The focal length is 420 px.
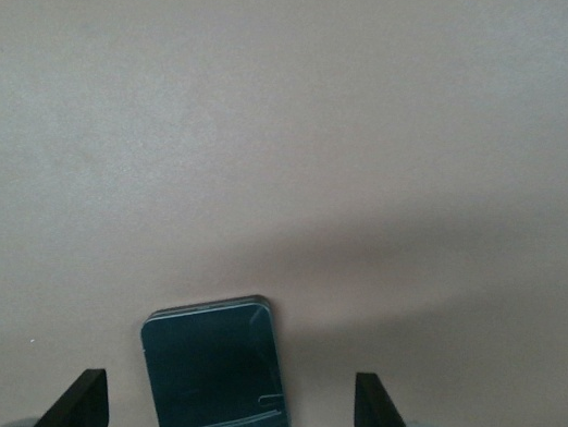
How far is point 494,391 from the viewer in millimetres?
246

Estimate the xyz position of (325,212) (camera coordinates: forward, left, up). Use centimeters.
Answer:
(23.7, -2.3, 0.0)

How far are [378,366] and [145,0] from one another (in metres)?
0.242

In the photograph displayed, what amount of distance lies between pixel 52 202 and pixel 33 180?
0.053 ft

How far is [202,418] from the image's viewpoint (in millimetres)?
225

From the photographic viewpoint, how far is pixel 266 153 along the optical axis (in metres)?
0.234

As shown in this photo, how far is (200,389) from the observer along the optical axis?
22.4 centimetres

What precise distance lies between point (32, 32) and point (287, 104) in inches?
5.72

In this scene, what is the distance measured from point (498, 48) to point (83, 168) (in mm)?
237

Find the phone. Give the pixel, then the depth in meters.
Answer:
(215, 378), 0.224 meters

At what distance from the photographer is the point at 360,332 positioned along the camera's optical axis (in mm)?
241

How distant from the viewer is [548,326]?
245mm

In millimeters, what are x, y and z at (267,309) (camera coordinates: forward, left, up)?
(223, 9, -52)

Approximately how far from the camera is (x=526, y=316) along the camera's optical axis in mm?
244

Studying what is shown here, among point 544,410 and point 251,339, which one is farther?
point 544,410

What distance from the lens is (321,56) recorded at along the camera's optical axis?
0.232 metres
